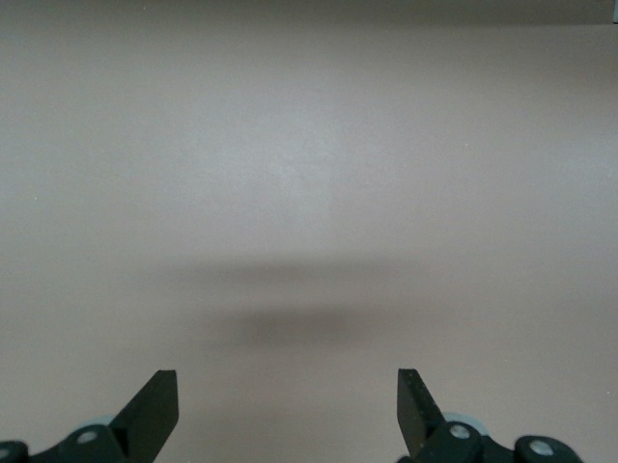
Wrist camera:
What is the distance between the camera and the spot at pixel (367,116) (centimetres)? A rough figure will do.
about 48cm
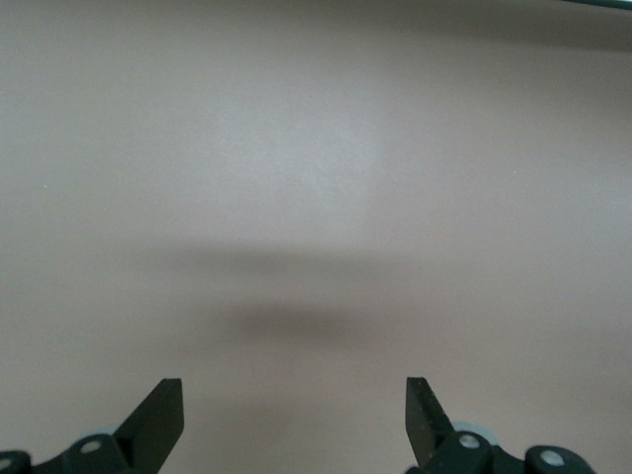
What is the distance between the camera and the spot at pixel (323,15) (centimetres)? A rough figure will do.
about 43cm
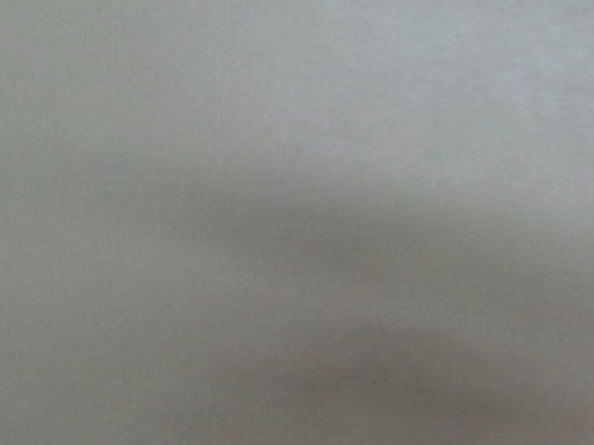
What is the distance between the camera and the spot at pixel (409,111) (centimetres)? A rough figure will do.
about 39cm
